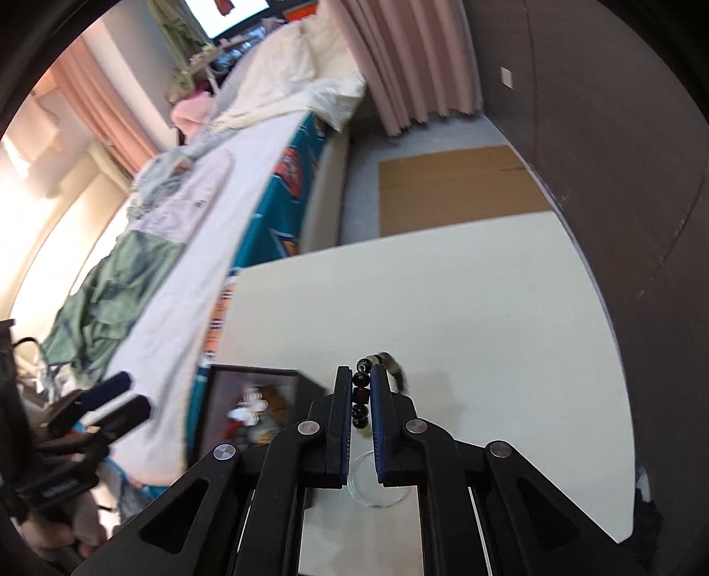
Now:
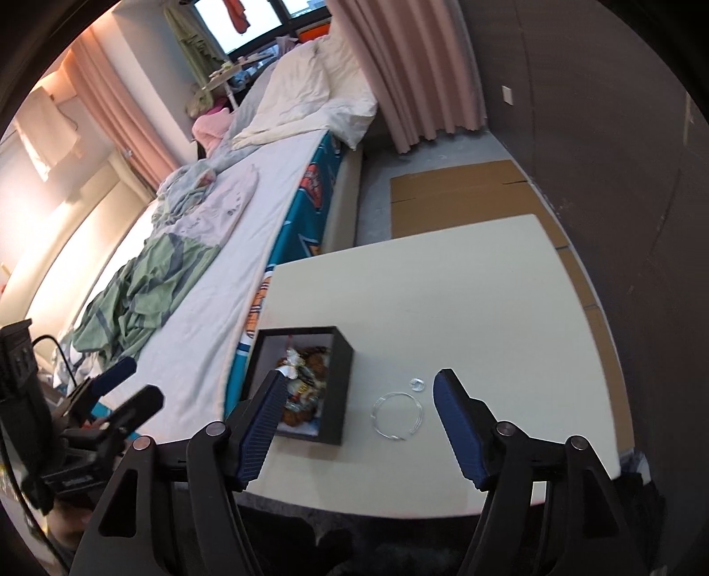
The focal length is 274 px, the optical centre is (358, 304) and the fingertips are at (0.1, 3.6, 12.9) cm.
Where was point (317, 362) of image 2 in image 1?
[280, 405]
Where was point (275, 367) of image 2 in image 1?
[231, 407]
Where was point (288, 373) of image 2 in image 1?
[245, 417]
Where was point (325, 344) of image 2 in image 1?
[287, 387]
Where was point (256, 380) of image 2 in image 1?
[211, 419]
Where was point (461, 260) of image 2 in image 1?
[459, 268]
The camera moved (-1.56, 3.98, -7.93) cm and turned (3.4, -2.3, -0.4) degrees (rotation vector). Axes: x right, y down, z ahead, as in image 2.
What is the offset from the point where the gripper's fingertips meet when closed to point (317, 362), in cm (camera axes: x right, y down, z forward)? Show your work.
In image 1: (280, 405)
Lens distortion: too large to triangulate
Depth: about 30.6 cm
Right of the camera = (x - centre x) * depth / focal length = (317 - 358) * 30.6 / 274 = -4.6 cm
Down from the camera = (y - centre y) * depth / focal length = (362 - 304) * 30.6 / 274 = 6.5 cm
From the fingertips = (right, down, depth) - fingertips = (-4.6, 6.5, 30.6) - (0.1, 3.6, 12.9) = (-4.7, 2.9, 17.7) cm
Would the fingertips close on that exact spot? no
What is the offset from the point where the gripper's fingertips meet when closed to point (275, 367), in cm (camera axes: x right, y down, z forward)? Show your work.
In image 1: (231, 407)
Lens distortion: too large to triangulate
Depth: about 32.2 cm
Right of the camera: about -10.3 cm
Down from the camera: about 7.8 cm
From the fingertips = (right, down, depth) - fingertips = (-10.3, 7.8, 32.2) - (0.1, 3.6, 12.9) = (-10.4, 4.2, 19.3) cm
Would the fingertips close on that exact spot? no
